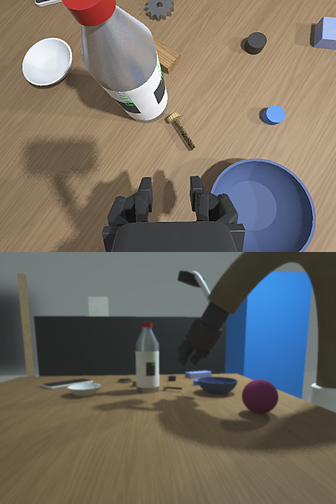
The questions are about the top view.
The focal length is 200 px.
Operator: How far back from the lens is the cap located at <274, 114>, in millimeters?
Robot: It's 265 millimeters away.
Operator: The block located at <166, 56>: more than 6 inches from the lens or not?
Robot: Yes
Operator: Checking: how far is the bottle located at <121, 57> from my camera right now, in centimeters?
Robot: Roughly 15.0 centimeters from the viewpoint.
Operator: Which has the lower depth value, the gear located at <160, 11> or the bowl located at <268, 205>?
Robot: The bowl, it seems.
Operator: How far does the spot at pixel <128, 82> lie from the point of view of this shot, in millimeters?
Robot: Roughly 169 millimeters.
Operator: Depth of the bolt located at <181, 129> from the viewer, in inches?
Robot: 10.8 inches or so.
